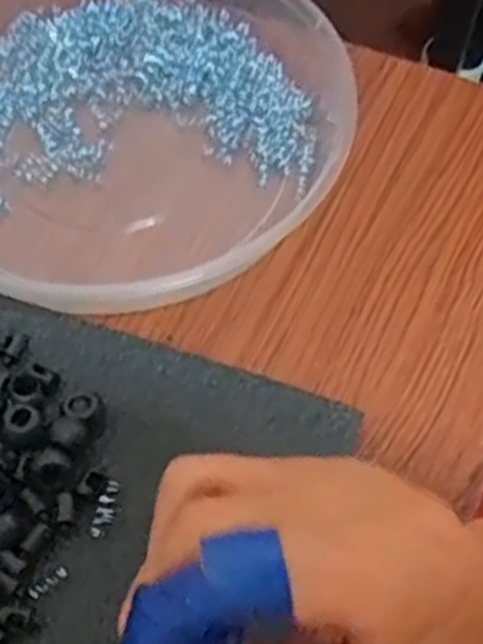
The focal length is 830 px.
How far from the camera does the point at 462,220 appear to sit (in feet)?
1.39

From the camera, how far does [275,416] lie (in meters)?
0.34

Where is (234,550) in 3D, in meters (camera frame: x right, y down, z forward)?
(-0.001, 0.051, 0.181)

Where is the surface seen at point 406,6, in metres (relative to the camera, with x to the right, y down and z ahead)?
(0.245, -0.467, 1.351)

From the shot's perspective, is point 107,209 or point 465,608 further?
point 107,209

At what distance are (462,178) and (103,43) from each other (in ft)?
0.67

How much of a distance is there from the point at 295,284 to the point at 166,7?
18.6 centimetres

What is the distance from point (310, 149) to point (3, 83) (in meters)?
0.17

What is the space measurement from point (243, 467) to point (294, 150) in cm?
25.2

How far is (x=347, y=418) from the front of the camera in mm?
347

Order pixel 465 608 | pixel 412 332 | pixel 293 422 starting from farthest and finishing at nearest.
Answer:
1. pixel 412 332
2. pixel 293 422
3. pixel 465 608

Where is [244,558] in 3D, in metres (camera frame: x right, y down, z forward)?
(0.001, 0.052, 0.178)

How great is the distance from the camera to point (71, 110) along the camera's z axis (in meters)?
0.45

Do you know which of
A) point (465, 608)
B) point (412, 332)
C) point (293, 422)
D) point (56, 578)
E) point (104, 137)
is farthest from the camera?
point (104, 137)

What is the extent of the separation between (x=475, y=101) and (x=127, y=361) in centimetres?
23.8

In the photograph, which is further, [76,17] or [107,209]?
[76,17]

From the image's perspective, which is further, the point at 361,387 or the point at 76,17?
the point at 76,17

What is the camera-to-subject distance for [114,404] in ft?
1.14

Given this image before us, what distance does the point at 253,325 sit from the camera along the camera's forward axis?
38.7 centimetres

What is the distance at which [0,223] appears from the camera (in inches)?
16.06

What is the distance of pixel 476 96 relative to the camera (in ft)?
1.52

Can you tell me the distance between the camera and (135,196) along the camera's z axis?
0.42 metres

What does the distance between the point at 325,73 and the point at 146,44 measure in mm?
101
